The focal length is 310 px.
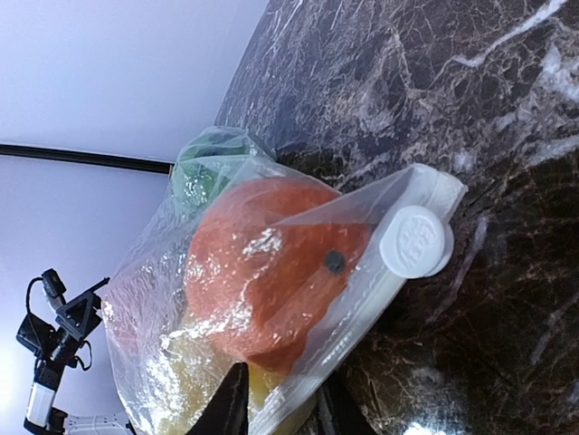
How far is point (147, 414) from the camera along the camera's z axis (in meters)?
0.13

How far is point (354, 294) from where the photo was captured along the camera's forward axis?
0.07 metres

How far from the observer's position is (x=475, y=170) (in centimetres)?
8.3

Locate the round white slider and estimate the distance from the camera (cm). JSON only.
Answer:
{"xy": [414, 241], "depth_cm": 6.2}

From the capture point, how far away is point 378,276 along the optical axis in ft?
0.23

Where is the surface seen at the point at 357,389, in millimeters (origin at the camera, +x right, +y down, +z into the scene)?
(34, 76, 121)

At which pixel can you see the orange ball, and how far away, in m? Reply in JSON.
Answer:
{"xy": [271, 263], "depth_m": 0.085}

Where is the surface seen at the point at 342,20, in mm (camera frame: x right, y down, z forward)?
(40, -129, 172)

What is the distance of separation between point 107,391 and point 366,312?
3.339ft

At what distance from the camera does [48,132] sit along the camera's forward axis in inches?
29.48

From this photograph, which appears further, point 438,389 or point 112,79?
point 112,79

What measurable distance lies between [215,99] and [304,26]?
47.1cm

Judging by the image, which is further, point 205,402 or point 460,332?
point 205,402

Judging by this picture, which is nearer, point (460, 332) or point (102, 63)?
point (460, 332)

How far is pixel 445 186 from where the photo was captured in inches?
2.37

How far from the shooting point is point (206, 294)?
0.10m

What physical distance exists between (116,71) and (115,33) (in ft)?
0.38

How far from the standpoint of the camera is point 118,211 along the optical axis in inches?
36.07

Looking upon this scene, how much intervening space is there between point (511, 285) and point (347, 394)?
53 millimetres
